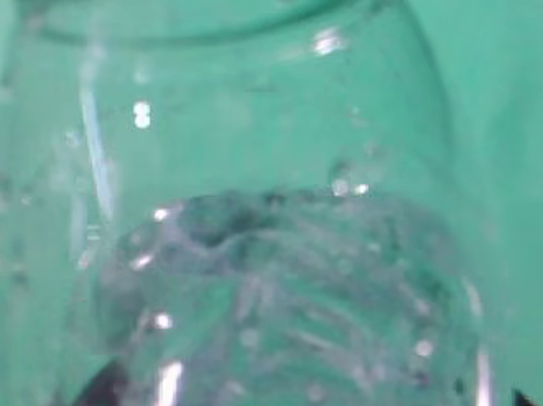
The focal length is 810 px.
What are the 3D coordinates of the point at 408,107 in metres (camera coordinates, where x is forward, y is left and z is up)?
(0.326, -0.056, 0.039)

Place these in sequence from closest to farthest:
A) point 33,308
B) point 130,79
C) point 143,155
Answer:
point 33,308
point 143,155
point 130,79

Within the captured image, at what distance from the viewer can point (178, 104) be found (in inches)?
13.53

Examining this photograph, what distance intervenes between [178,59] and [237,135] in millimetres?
66

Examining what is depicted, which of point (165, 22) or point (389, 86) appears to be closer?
point (389, 86)

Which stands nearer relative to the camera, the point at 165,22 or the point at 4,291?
the point at 4,291

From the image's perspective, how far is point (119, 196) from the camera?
0.301m

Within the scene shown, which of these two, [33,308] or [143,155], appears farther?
[143,155]

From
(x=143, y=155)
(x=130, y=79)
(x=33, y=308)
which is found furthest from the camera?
(x=130, y=79)

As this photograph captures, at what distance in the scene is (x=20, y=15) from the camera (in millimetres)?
429

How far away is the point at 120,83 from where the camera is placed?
360mm

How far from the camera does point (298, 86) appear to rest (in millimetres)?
349

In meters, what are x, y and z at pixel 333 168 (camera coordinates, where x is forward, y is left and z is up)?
(0.303, -0.023, 0.013)

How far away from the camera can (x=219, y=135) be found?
325 mm

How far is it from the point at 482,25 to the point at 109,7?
0.191m

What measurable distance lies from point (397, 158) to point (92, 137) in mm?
124

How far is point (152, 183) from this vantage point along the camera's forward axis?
1.003 feet

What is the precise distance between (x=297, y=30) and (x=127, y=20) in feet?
0.287

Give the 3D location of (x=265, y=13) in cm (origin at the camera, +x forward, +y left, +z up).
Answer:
(39.8, 0.3, 9.5)

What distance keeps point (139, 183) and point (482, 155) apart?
5.05 inches

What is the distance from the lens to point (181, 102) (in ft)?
1.130

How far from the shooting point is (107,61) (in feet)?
1.231

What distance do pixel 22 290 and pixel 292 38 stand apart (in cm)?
17.8
